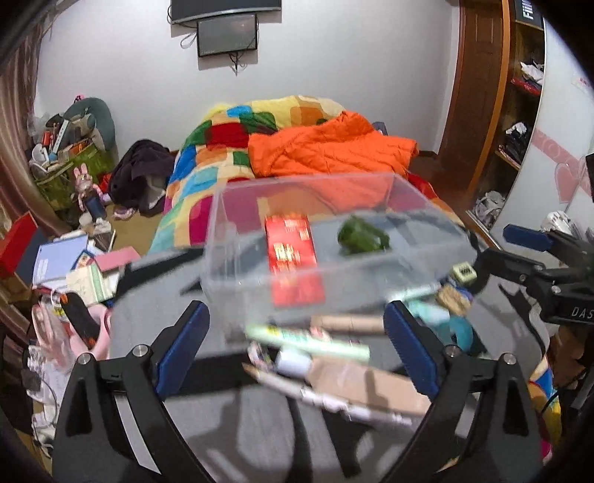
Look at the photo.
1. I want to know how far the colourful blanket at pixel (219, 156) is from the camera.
It's 68.0 centimeters away.
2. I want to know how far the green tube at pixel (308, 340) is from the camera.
It's 17.4 centimeters away.
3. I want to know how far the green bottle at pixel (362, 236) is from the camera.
It's 25.2 centimeters away.
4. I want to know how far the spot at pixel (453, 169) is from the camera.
It's 189.1 centimeters away.
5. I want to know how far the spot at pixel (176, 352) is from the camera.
It's 6.9 centimeters away.
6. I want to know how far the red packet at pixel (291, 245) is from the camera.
It's 26.9 centimeters away.
